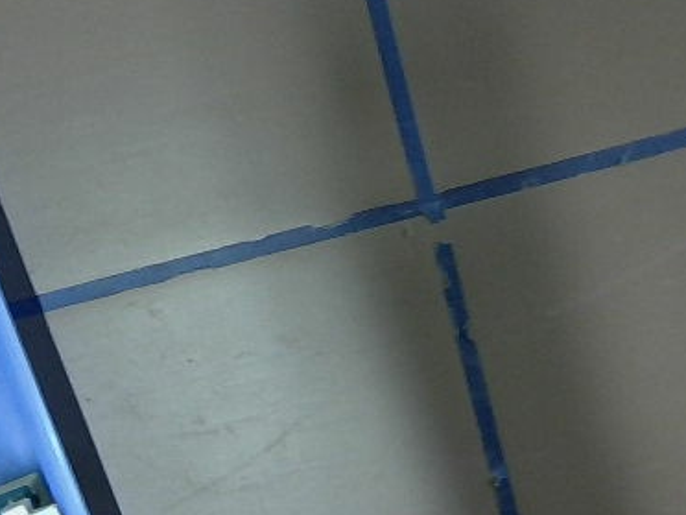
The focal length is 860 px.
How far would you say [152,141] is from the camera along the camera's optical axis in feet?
1.435

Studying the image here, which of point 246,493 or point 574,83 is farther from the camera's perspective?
point 246,493

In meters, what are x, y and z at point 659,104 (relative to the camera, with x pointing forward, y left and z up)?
(0.450, -0.161, 0.078)

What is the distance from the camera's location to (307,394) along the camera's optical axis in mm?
469

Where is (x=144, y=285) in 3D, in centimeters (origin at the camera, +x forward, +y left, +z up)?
(45.2, 10.6, -1.5)

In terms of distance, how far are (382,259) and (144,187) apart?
13.1cm

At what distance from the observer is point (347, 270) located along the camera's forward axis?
0.457 m

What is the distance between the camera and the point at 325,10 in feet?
1.413

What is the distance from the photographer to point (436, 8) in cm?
43.4

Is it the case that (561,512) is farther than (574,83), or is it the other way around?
(561,512)

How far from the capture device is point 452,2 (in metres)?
0.434

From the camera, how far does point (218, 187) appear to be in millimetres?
444

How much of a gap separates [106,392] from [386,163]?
0.196 meters

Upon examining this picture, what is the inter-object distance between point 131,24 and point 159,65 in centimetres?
2.4

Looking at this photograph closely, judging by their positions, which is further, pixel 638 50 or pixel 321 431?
pixel 321 431

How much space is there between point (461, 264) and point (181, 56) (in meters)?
0.182

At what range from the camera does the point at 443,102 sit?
17.45 inches

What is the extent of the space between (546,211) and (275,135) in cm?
14.7

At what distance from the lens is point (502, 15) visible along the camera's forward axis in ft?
1.433

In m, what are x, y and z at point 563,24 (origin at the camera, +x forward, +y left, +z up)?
(0.440, -0.111, 0.117)

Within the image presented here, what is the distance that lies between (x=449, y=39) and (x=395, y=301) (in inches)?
5.46
